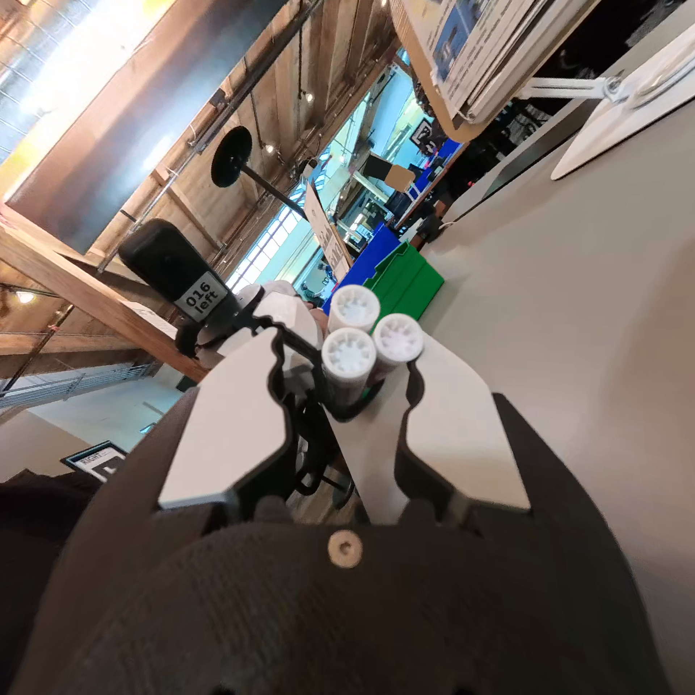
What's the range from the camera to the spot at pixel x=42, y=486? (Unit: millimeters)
Around 293 millimeters.
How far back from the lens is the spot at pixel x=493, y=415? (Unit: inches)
Around 3.3 inches.
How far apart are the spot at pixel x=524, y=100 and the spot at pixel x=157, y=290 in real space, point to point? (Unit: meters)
Around 2.153 meters.
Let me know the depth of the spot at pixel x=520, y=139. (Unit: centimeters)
Around 274.0 centimeters.
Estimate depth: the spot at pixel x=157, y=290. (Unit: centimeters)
Around 22.8 centimeters.
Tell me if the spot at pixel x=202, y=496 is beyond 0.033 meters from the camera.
Yes.
